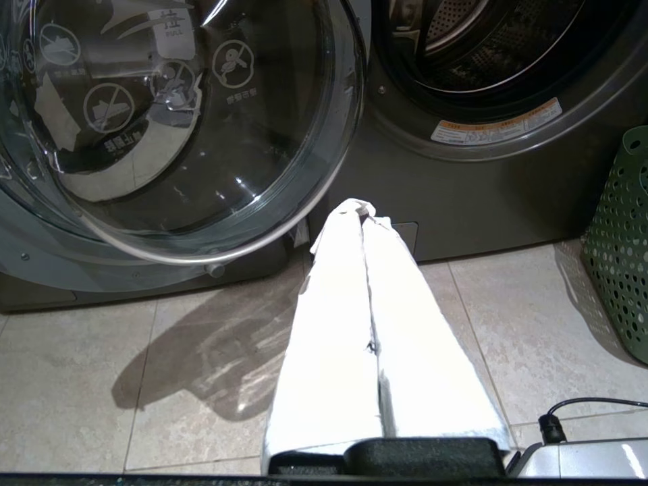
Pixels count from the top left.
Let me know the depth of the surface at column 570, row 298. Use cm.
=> 97.2
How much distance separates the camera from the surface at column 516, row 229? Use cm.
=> 101.4
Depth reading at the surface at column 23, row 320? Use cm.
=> 100.7
